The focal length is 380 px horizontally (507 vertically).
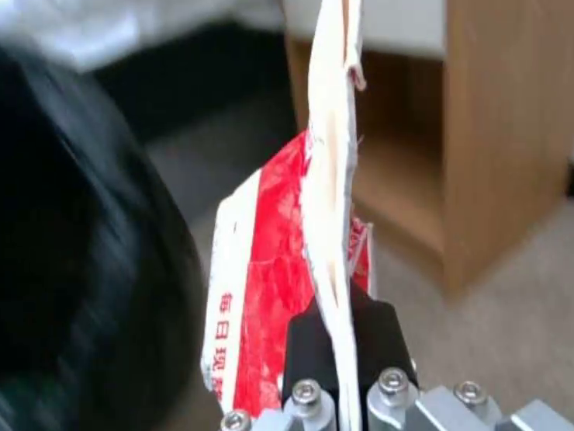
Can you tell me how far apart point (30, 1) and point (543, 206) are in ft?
2.607

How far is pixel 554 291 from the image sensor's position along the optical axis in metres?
0.508

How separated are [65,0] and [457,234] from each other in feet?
1.965

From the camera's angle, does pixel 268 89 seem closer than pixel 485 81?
No

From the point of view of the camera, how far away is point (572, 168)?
0.605 m

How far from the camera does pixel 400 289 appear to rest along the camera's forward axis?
1.933 feet

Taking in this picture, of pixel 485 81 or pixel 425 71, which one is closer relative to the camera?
pixel 485 81

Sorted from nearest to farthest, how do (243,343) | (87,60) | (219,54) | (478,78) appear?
(243,343) → (478,78) → (87,60) → (219,54)

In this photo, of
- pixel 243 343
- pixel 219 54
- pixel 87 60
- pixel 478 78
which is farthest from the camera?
pixel 219 54

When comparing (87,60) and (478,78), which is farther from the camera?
(87,60)

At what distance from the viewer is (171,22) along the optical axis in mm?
638

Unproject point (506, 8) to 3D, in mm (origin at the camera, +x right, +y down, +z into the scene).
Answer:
(265, -187, 445)

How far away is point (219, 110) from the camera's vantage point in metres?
0.800

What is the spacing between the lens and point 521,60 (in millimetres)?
481

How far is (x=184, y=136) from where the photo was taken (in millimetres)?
814

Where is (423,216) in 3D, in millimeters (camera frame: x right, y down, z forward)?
(222, 1, 601)

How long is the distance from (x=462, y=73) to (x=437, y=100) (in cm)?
40.0

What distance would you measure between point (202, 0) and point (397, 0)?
0.335m

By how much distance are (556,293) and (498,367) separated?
0.475 ft

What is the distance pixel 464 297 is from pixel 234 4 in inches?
20.11

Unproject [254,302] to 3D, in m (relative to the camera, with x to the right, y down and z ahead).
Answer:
(-0.011, 0.023, 0.134)

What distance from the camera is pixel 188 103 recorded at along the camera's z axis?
0.755 m

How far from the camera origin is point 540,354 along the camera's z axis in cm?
44.5
